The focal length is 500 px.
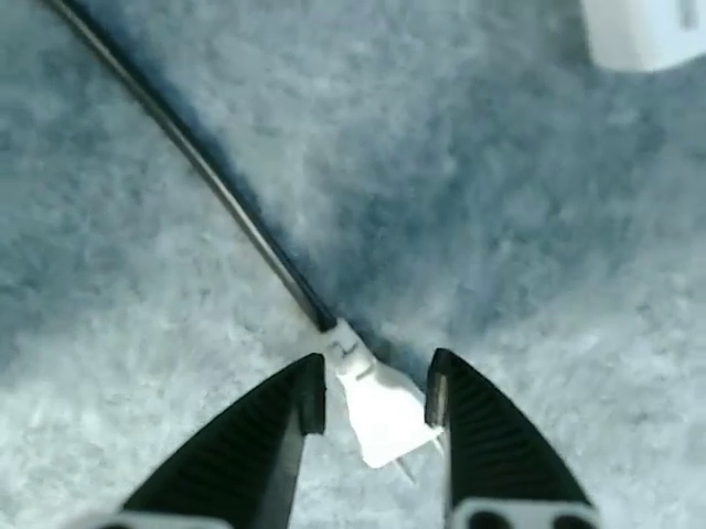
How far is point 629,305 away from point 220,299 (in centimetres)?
10.6

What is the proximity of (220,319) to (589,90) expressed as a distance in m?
0.100

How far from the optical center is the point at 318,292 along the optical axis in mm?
124

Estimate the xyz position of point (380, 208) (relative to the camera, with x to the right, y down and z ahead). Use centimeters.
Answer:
(0.3, -1.3, 11.5)

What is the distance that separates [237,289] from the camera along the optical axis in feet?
0.402

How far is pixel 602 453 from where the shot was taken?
0.522 ft

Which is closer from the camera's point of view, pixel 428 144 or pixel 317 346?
pixel 428 144

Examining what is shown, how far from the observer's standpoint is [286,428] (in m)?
0.099

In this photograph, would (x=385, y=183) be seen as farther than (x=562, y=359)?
No

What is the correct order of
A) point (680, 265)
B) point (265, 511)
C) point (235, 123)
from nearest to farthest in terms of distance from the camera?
1. point (265, 511)
2. point (235, 123)
3. point (680, 265)

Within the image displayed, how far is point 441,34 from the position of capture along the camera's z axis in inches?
3.91

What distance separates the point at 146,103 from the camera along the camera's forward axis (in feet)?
0.331

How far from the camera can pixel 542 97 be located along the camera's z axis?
0.347 ft

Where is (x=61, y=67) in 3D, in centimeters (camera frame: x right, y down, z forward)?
(-5.9, -3.9, 9.7)

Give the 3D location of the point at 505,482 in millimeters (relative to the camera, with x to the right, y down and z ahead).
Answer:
(23, 36, 82)

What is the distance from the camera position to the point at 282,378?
111 millimetres

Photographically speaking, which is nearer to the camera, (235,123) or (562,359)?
(235,123)

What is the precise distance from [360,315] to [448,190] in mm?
39

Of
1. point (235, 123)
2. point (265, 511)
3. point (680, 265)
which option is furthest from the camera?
point (680, 265)

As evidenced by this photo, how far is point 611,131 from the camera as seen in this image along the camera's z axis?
11.0 centimetres

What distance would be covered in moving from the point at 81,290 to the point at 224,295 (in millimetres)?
34

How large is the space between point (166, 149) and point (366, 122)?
0.141ft

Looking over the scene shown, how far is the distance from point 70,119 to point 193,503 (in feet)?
0.258
